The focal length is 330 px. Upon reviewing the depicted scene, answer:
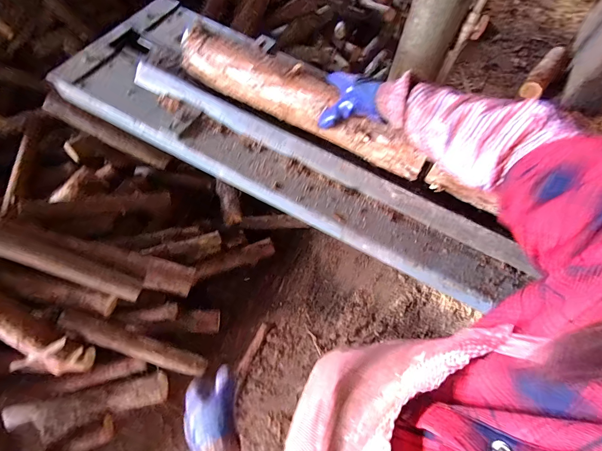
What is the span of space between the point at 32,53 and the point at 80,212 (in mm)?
1311

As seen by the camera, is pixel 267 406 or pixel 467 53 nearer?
pixel 267 406

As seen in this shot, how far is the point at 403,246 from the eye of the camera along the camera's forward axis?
0.556 meters

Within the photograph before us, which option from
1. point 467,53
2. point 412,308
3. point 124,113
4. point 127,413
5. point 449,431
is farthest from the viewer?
point 467,53

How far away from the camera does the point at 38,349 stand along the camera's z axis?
1.019 meters

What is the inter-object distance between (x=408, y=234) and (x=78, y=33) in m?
2.500

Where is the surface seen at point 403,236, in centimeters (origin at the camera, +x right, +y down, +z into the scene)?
(18.0, 1.9, 56.6)

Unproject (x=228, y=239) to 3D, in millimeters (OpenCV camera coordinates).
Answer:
(-314, 59, 1423)

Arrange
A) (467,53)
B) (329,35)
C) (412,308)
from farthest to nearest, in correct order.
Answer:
(467,53)
(329,35)
(412,308)

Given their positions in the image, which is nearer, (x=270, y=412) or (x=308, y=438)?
(x=308, y=438)

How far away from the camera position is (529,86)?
207.9 cm

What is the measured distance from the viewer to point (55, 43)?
202.9cm

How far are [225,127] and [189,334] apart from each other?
98.6cm

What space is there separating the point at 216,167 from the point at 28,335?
89.5 centimetres

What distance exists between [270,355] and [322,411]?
2.237ft

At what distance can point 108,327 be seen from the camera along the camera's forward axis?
1157mm

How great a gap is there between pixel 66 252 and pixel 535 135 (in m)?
1.291

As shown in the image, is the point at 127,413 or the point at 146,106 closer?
the point at 146,106

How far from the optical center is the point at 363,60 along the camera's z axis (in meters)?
2.015

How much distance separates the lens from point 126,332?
1.183 meters

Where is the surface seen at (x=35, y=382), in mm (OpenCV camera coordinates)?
(-931, 550, 1166)

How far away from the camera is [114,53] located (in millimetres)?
736

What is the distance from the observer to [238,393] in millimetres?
1225
